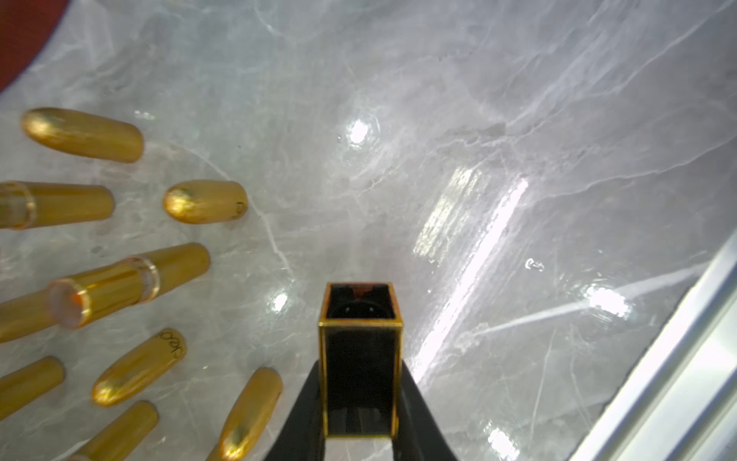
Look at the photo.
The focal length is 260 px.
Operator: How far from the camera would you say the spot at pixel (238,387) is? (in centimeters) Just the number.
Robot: 14.9
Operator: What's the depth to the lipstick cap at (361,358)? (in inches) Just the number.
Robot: 2.8
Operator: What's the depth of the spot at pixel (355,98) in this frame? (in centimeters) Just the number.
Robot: 12.5
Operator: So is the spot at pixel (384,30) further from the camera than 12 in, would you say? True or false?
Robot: False.
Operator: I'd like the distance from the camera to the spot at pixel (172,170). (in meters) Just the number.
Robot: 0.137
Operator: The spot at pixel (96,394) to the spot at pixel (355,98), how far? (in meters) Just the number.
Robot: 0.169
